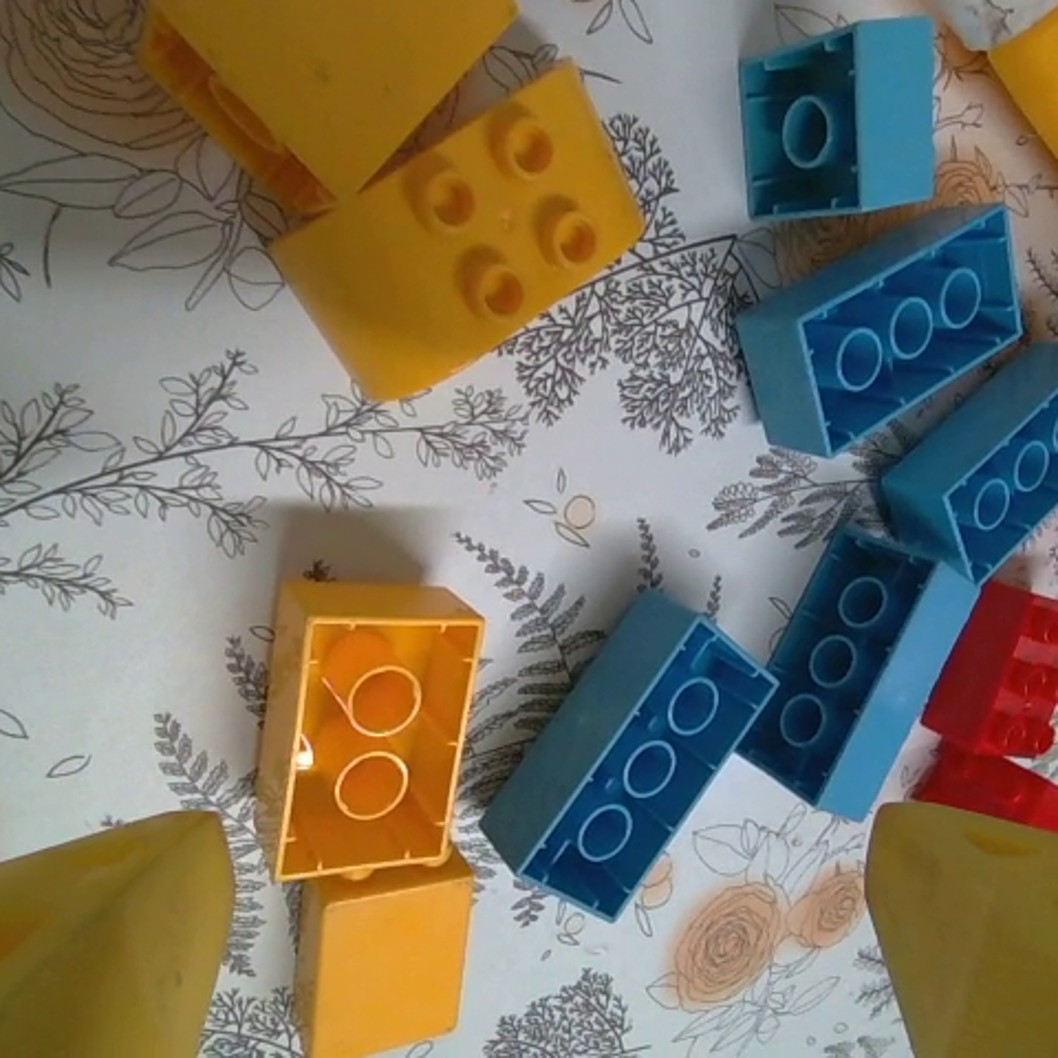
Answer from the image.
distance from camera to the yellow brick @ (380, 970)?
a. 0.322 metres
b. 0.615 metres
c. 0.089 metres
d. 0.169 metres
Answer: d
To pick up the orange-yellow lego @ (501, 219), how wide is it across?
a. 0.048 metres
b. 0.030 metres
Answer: b
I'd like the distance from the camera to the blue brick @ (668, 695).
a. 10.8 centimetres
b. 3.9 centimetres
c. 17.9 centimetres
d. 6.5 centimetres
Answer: c
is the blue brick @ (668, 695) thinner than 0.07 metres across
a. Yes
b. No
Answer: a
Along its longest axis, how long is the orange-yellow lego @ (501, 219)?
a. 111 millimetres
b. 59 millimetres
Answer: b
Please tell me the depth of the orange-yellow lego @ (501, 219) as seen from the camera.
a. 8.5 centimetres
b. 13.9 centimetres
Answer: b
